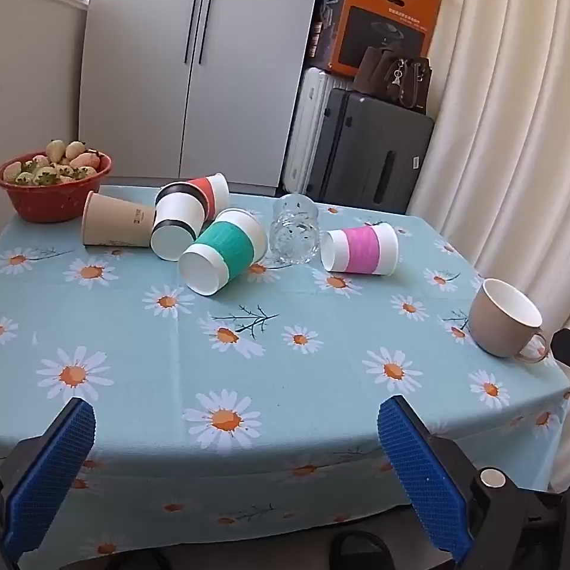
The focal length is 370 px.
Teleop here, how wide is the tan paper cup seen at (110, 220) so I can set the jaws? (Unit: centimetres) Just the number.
5.8
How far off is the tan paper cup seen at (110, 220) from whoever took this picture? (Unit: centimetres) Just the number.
42.1
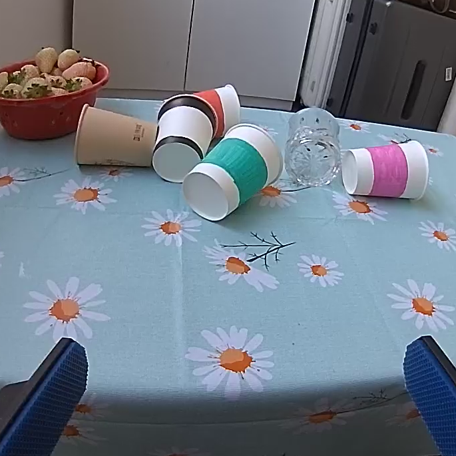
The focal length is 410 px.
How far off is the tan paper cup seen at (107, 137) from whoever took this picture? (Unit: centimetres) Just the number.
42.2
